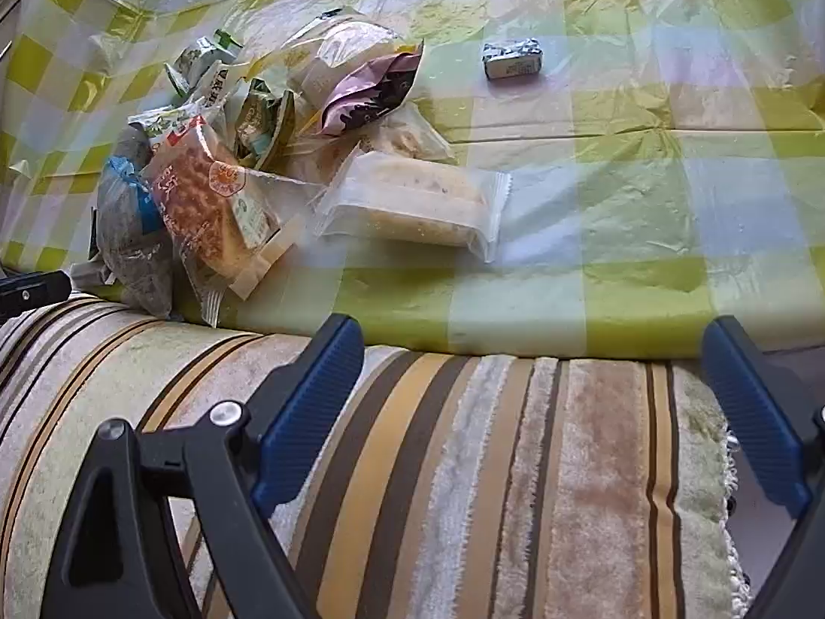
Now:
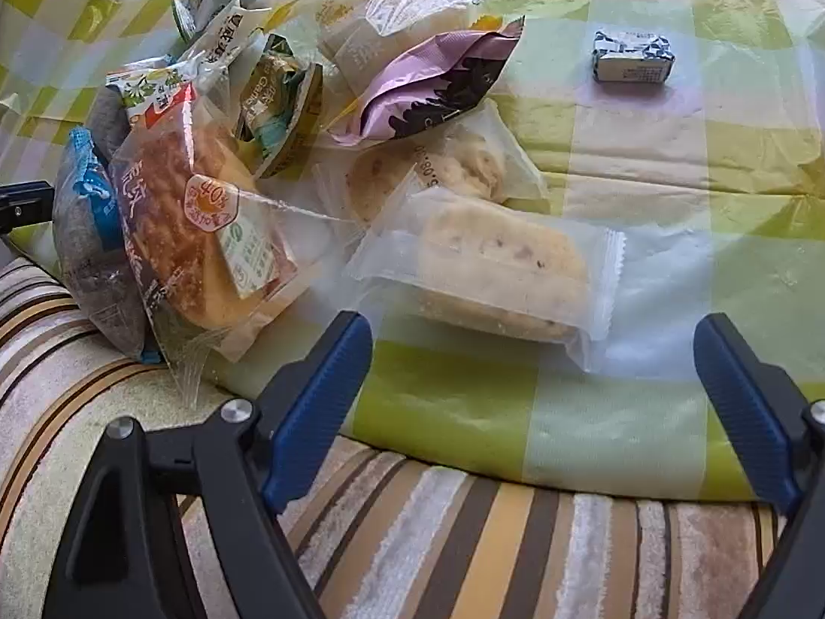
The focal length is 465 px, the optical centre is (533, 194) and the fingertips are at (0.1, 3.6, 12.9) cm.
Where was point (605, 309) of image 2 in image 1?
[497, 221]
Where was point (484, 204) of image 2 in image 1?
[405, 159]
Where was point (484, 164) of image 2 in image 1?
[407, 140]
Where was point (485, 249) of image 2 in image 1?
[406, 184]
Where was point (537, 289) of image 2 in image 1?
[443, 205]
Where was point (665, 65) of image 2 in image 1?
[536, 58]
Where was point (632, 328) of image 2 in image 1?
[520, 233]
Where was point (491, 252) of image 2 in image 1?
[410, 186]
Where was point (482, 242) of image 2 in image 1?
[404, 180]
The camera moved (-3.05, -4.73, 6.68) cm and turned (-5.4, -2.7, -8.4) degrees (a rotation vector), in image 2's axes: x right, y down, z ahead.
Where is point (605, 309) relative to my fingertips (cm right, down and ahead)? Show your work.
Match in image 1: (497, 221)
Lens distortion: small
With the camera's turn undone = (497, 221) rotated by (5.4, 2.7, 8.4) degrees = (519, 173)
Shift in y = 173 − 309 = -136 px
Pixels from centre = 173 − 194 = -21 px
Depth = (focal length × move down − pixels from centre × move ahead) / shift = (465 × (-4.73) − (-21) × 6.68) / (-136) = (-2199.45 − (-140.28)) / (-136) = -2059.17 / (-136) = 15.1 cm
Right of the camera ≈ 2.4 cm
Down from the camera ≈ 3.9 cm
Offset = (right, down, depth) − fingertips = (2.4, 3.9, 15.1) − (0.1, 3.6, 12.9) = (2.3, 0.3, 2.2) cm
Between the fingers? no
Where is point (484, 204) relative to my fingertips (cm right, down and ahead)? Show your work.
Match in image 1: (405, 159)
Lens distortion: small
With the camera's turn undone = (405, 159) rotated by (5.4, 2.7, 8.4) degrees = (436, 98)
Shift in y = 98 − 204 = -106 px
Pixels from centre = 98 − 194 = -96 px
Depth = (focal length × move down − pixels from centre × move ahead) / shift = (465 × (-4.73) − (-96) × 6.68) / (-106) = (-2199.45 − (-641.28)) / (-106) = -1558.17 / (-106) = 14.7 cm
Right of the camera = (x − centre x) × depth / focal length = (484 − 533) × 14.7 / 465 = -1.5 cm
Down from the camera = (y − centre y) × depth / focal length = (204 − 194) × 14.7 / 465 = 0.3 cm
Offset = (right, down, depth) − fingertips = (-1.5, 0.3, 14.7) − (0.1, 3.6, 12.9) = (-1.6, -3.3, 1.8) cm
Between the fingers? no
